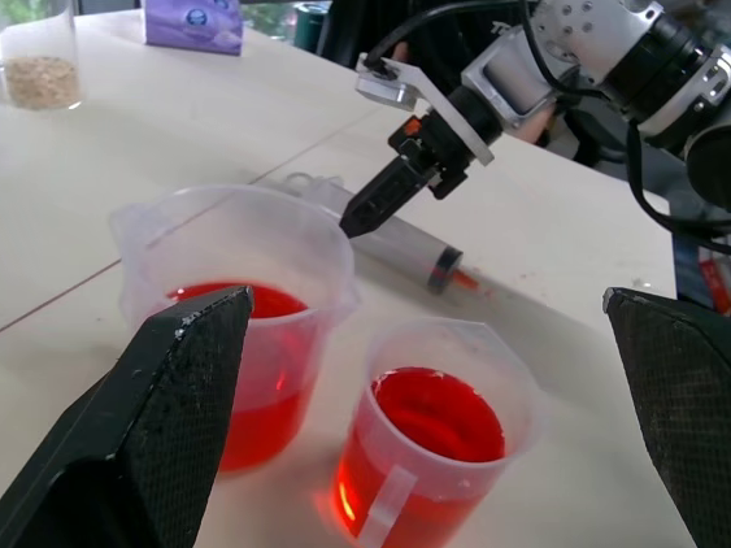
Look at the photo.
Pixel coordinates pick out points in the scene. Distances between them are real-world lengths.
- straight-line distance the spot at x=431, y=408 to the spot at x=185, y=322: 0.19 metres.
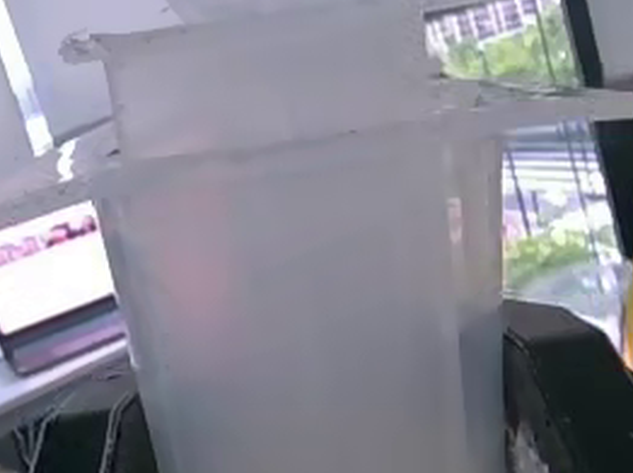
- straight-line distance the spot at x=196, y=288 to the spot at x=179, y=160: 0.01 metres.
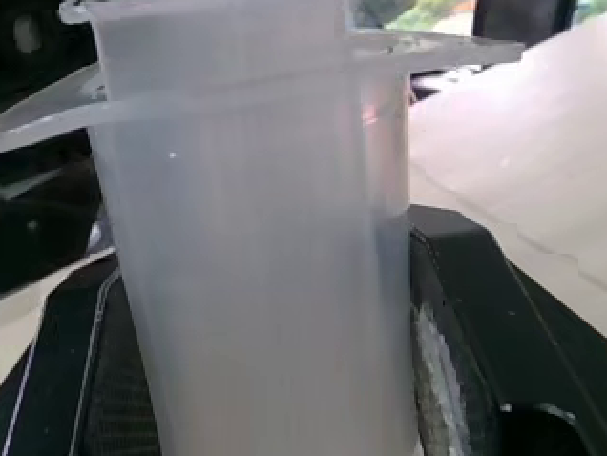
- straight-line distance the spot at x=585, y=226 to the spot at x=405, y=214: 0.42 metres.
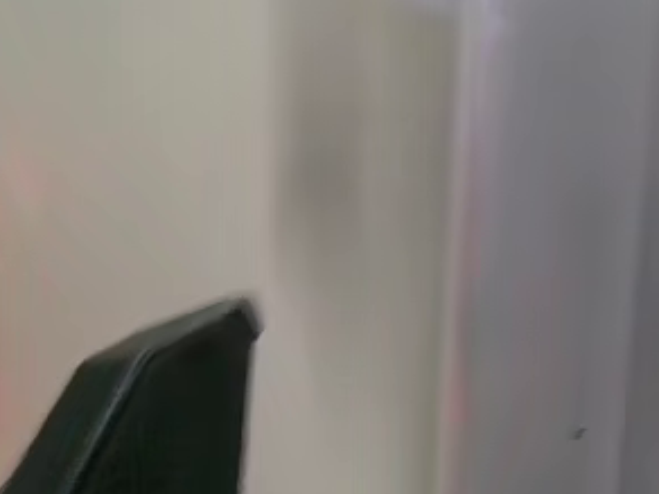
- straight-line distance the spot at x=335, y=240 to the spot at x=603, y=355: 0.05 metres.
